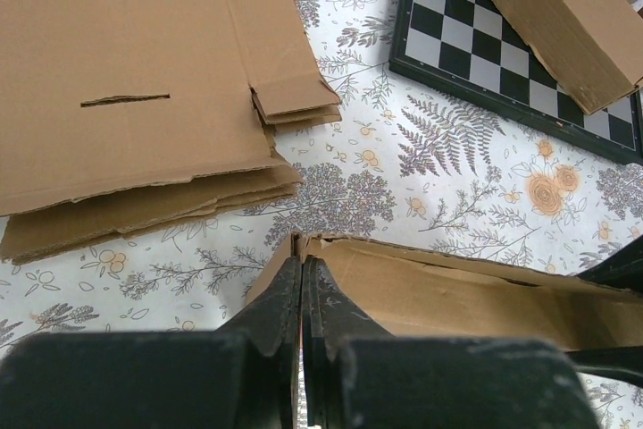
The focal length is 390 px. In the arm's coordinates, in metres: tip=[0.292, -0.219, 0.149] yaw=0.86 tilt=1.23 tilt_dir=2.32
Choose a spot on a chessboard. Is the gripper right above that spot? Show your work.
Chessboard: pixel (462, 53)
Spot straight below the gripper: (254, 306)
Gap right in the picture: about 0.193 m
Gap up in the picture: about 0.253 m
Picture right, in the arm's axes = (cos(yaw), sin(yaw)) = (cos(0.86), sin(0.86)) = (0.652, 0.758)
Picture up, in the arm's axes = (-sin(yaw), cos(yaw)) = (-0.758, 0.652)
Move = gap right * picture right + gap up * picture up = 0.193 * (0.652, 0.758) + 0.253 * (-0.758, 0.652) = (-0.066, 0.311) m
New position = tip + move = (0.292, -0.219) + (-0.066, 0.311) = (0.226, 0.092) m
Distance to move = sqrt((-0.066)^2 + 0.311^2) = 0.318 m
Lined up (within 0.02 m)? 0.318 >= 0.02, so no
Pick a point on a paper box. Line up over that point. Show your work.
Paper box: pixel (122, 96)
Spot straight below the gripper: (254, 306)
Gap right in the picture: about -0.104 m
Gap up in the picture: about 0.140 m
Picture right, in the arm's axes = (cos(yaw), sin(yaw)) = (cos(0.86), sin(0.86)) = (0.652, 0.758)
Picture up, in the arm's axes = (-sin(yaw), cos(yaw)) = (-0.758, 0.652)
Move = gap right * picture right + gap up * picture up = -0.104 * (0.652, 0.758) + 0.140 * (-0.758, 0.652) = (-0.174, 0.012) m
New position = tip + move = (0.292, -0.219) + (-0.174, 0.012) = (0.118, -0.207) m
Distance to move = sqrt((-0.174)^2 + 0.012^2) = 0.174 m
Lined up to begin with (within 0.02 m)? 0.174 >= 0.02, so no
